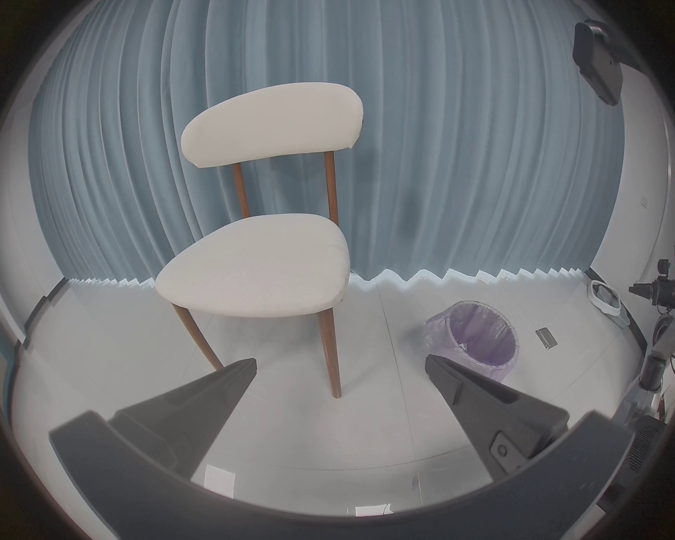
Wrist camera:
| the surface at (x=300, y=214) depth from viewpoint | 492 mm. |
| the surface at (x=437, y=413) range from camera | 417 mm. |
| viewer distance to the surface at (x=256, y=149) | 397 mm. |
| more distant of the surface at (x=412, y=262) / the surface at (x=196, y=191) | The surface at (x=412, y=262). |
| measured depth of the surface at (x=378, y=217) | 679 mm. |
| the surface at (x=212, y=142) camera distance | 347 mm. |
